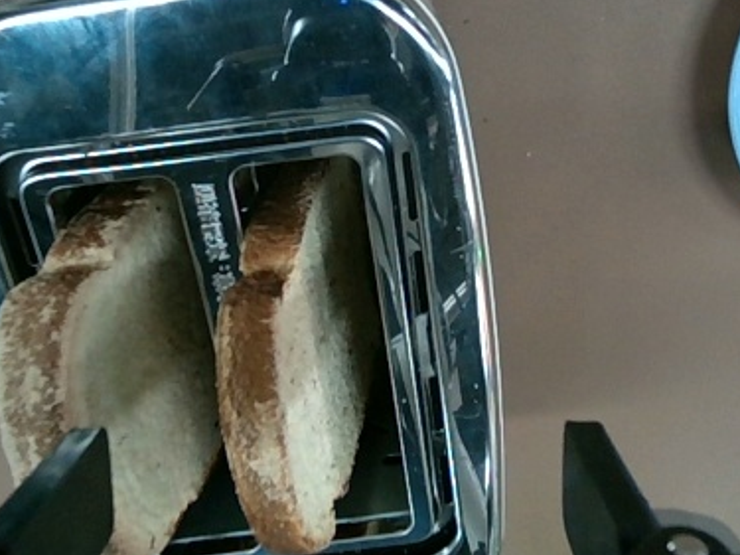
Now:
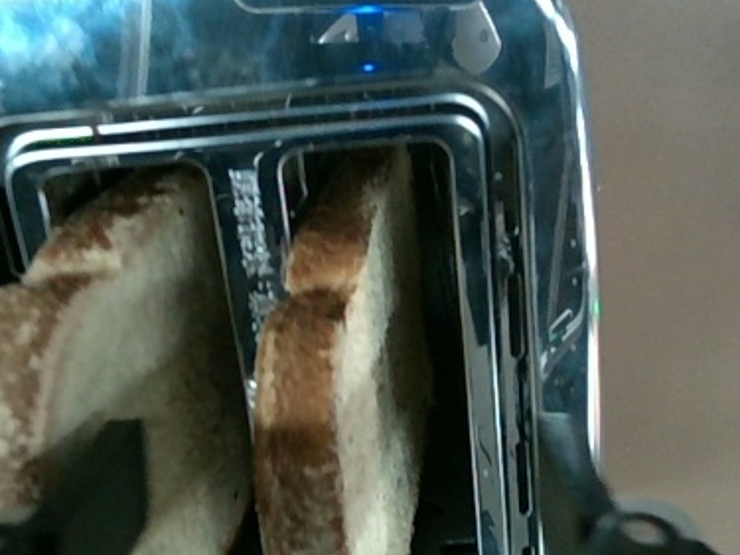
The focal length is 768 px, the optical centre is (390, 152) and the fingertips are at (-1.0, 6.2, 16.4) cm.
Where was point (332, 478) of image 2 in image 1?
[274, 409]
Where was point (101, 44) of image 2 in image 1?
[87, 94]
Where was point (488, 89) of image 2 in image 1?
[386, 116]
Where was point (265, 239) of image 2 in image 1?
[222, 233]
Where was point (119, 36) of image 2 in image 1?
[100, 87]
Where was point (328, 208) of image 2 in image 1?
[273, 203]
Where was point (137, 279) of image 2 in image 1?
[126, 266]
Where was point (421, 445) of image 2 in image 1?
[366, 380]
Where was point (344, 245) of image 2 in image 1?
[283, 235]
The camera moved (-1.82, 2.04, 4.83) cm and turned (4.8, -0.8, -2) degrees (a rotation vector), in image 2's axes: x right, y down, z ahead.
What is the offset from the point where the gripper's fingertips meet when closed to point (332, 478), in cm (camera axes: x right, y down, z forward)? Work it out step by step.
In image 1: (274, 409)
Lens distortion: small
Corrected for the turn = (274, 409) rotated by (-4.8, 0.8, 2) degrees = (271, 478)
Disparity in x = 271 − 332 = -61 px
Pixels from centre = 271 − 390 = -119 px
Depth = (focal length × move right − pixels from centre × move ahead) / disparity = (768 × (-1.82) − (-119) × 4.83) / (-61) = (-1397.76 − (-574.77)) / (-61) = -822.99 / (-61) = 13.5 cm
Right of the camera = (x − centre x) × depth / focal length = (332 − 390) × 13.5 / 768 = -1.0 cm
Down from the camera = (y − centre y) × depth / focal length = (478 − 152) × 13.5 / 768 = 5.7 cm
From the fingertips = (right, down, depth) − fingertips = (-1.0, 5.7, 13.5) − (-1.0, 6.2, 16.4) = (0.0, -0.5, -2.9) cm
Between the fingers? maybe
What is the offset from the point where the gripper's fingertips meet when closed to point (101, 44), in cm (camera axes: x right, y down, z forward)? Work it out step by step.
In image 1: (87, 94)
Lens distortion: small
Corrected for the turn = (87, 94) rotated by (-4.8, 0.8, 2) degrees = (101, 148)
Disparity in y = 148 − 44 = 104 px
Pixels from centre = 148 − 152 = -4 px
Depth = (focal length × move down − pixels from centre × move ahead) / disparity = (768 × 2.04 − (-4) × 4.83) / 104 = (1566.72 − (-19.32)) / 104 = 1586.04 / 104 = 15.3 cm
Right of the camera = (x − centre x) × depth / focal length = (101 − 390) × 15.3 / 768 = -5.8 cm
Down from the camera = (y − centre y) × depth / focal length = (44 − 152) × 15.3 / 768 = -2.2 cm
From the fingertips = (right, down, depth) − fingertips = (-5.8, -2.2, 15.3) − (-1.0, 6.2, 16.4) = (-4.8, -8.4, -1.1) cm
Between the fingers? no
